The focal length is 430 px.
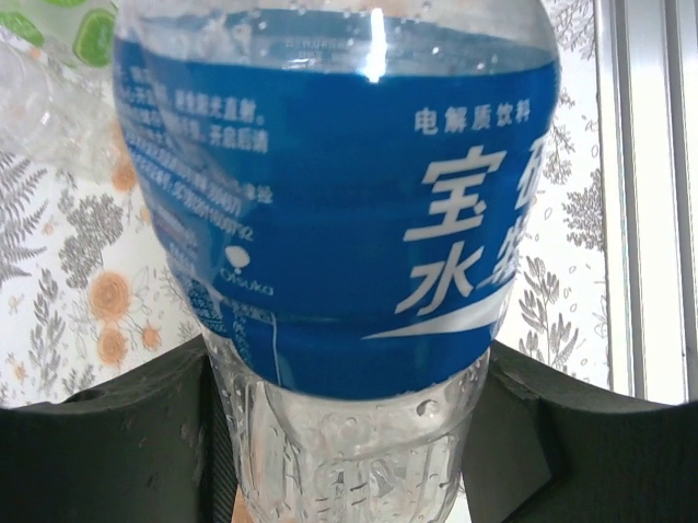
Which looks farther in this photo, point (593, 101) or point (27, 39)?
point (27, 39)

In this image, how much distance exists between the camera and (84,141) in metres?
0.38

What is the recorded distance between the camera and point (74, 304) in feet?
1.20

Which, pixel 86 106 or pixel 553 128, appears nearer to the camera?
pixel 553 128

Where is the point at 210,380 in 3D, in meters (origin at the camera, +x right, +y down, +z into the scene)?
(-0.027, 0.023, 0.084)

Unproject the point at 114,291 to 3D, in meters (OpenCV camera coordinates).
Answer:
(-0.199, 0.026, 0.359)

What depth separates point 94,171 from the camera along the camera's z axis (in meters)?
0.37

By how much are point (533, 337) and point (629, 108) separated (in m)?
0.17

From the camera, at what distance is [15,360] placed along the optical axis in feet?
1.23

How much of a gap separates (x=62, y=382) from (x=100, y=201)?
159 mm

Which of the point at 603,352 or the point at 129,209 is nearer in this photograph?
the point at 603,352

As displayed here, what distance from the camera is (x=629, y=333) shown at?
271 millimetres

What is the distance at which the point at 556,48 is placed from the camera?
29.6 centimetres

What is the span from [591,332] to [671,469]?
28.1 centimetres

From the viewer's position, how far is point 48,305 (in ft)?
1.22

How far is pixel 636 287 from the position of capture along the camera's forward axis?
0.894 feet

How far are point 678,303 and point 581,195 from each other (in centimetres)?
8.9

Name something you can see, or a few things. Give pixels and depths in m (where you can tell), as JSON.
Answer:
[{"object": "blue-label bottle", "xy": [339, 208]}, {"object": "clear bottle", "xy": [37, 103]}, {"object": "green-tinted bottle", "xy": [81, 25], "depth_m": 0.320}]
